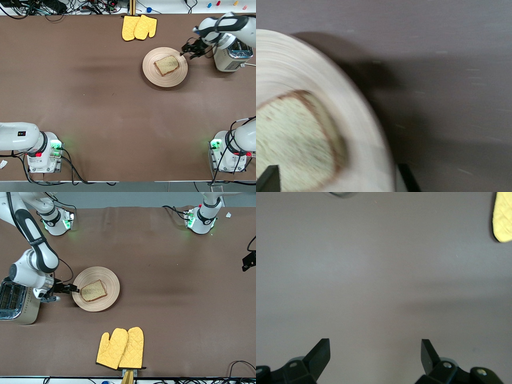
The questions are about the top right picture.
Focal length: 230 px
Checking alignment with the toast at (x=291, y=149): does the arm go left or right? Left.
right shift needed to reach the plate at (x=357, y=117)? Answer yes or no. Yes.
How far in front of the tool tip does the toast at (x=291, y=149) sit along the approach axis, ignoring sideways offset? 3.8 inches.
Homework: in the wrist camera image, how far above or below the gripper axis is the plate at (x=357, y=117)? Up 1.1 inches.
